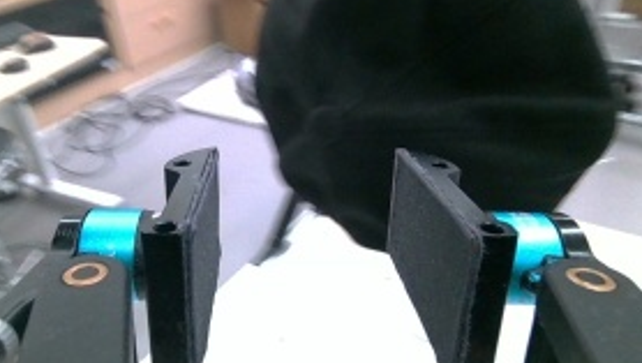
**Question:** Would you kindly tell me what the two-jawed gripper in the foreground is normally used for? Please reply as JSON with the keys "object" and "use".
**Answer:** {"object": "gripper", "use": "grasping and holding objects"}

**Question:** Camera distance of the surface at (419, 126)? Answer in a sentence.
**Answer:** Its depth is about 0.269 m.

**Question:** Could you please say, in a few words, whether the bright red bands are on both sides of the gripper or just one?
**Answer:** Both sides, but they're blue, not red.

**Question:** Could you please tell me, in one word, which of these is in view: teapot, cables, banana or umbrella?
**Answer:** Cables

